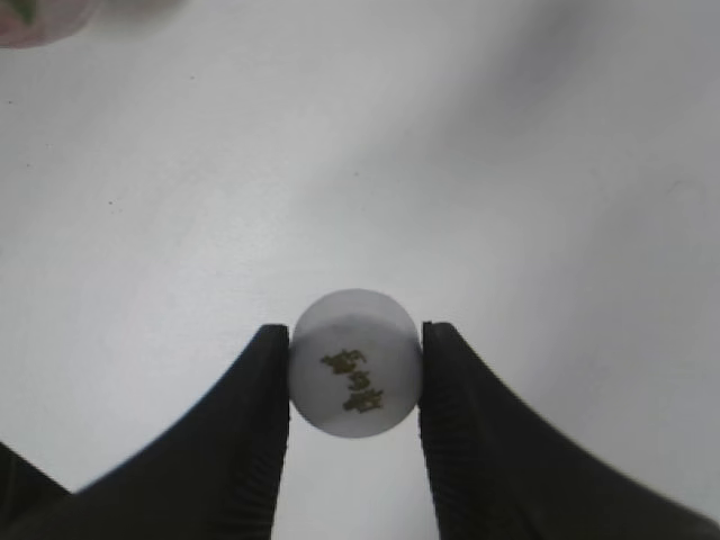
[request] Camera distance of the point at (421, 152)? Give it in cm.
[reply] 23.8 centimetres.
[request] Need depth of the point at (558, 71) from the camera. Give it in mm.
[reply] 228 millimetres.
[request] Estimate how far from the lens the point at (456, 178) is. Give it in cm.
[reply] 24.0 centimetres.
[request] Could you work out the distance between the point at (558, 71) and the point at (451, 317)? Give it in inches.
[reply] 4.5 inches.
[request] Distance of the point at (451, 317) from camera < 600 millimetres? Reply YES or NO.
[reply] YES.
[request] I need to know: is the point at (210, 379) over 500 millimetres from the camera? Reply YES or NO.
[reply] NO.
